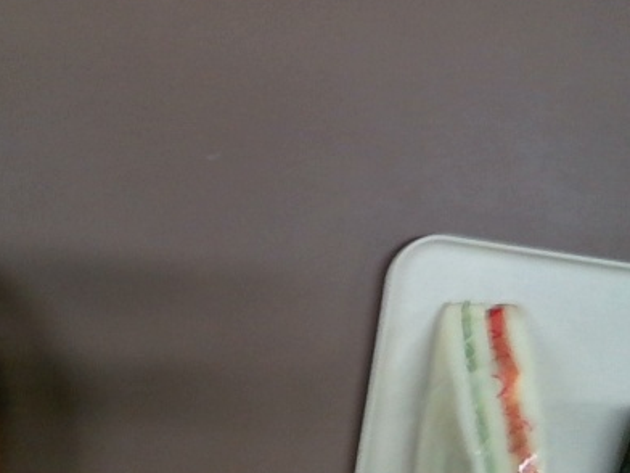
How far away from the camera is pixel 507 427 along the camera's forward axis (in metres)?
0.383

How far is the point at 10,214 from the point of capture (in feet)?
1.321

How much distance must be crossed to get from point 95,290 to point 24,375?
75 mm

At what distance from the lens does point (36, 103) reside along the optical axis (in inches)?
15.87

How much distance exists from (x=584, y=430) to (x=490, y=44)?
259mm

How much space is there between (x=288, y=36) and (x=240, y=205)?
0.377 feet

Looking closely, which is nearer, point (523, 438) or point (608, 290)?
point (523, 438)

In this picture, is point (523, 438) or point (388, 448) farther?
point (388, 448)

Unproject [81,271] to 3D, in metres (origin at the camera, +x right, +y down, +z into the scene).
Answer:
(-0.156, 0.023, 0.405)

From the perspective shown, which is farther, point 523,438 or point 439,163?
point 439,163

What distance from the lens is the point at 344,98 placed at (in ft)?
1.347

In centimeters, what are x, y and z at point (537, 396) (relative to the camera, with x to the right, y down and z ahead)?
(14.4, 10.4, 41.2)

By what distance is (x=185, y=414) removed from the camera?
0.409 m

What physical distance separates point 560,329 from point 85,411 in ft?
1.040

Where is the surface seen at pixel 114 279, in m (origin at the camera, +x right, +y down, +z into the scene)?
(-0.133, 0.028, 0.406)

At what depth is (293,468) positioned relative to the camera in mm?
412

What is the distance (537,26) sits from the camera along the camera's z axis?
0.414 meters

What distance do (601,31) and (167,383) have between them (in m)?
0.365

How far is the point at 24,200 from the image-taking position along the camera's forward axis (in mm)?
403

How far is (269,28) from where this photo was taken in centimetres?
40.8

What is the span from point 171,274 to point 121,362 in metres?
0.068
